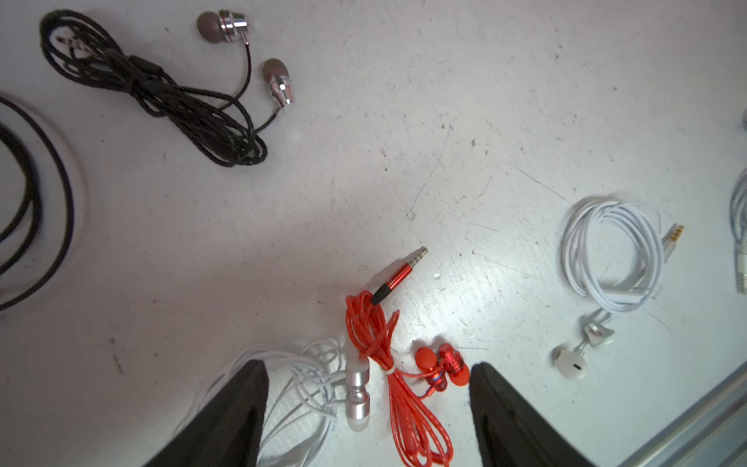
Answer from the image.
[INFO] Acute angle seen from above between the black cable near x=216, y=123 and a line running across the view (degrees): 29°
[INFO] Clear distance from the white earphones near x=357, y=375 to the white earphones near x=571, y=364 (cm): 11.4 centimeters
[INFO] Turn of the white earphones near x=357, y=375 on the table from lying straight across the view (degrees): 90°
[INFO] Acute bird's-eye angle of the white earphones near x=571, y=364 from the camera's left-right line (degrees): 40°
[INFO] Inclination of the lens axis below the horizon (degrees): 82°
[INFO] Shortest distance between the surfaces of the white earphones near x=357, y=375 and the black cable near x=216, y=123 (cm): 9.7 centimeters
